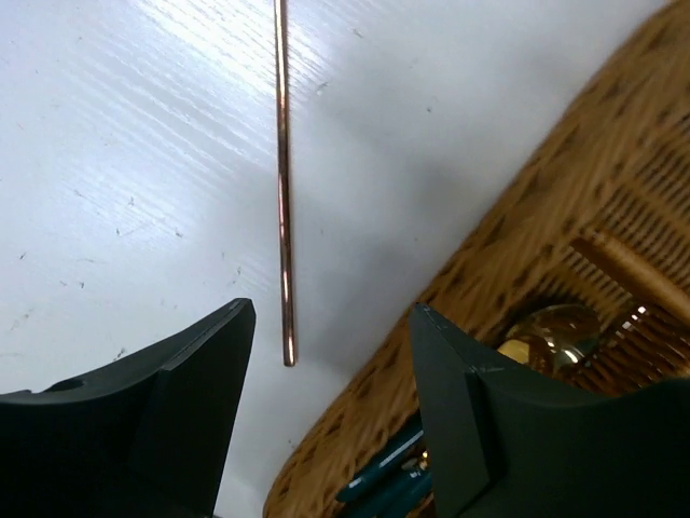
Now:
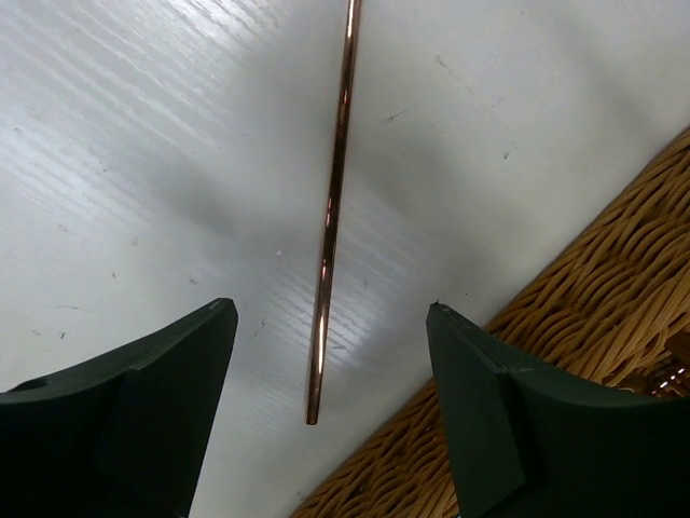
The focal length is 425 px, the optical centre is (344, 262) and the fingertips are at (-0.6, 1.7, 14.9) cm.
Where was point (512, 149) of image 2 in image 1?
[434, 103]
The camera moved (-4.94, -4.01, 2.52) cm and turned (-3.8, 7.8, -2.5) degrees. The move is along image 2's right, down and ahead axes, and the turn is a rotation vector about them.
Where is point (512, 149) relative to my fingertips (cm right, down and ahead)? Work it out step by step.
Match in image 1: (434, 103)
Lens distortion: small
Without the rotation = (434, 103) rotated by (3.8, -7.8, 2.5) degrees = (384, 77)
Parallax in x = 384 − 512 = -128 px
Pixels from centre = 384 − 344 = 40 px
Depth = (focal length × move right − pixels from centre × move ahead) / parallax = (425 × (-4.94) − 40 × 2.52) / (-128) = (-2099.5 − 100.8) / (-128) = -2200.3 / (-128) = 17.2 cm
Right of the camera = (x − centre x) × depth / focal length = (512 − 344) × 17.2 / 425 = 6.8 cm
Down from the camera = (y − centre y) × depth / focal length = (149 − 262) × 17.2 / 425 = -4.6 cm
Offset = (right, down, depth) − fingertips = (6.8, -4.6, 17.2) − (-0.6, 1.7, 14.9) = (7.4, -6.3, 2.3) cm
Between the fingers? no
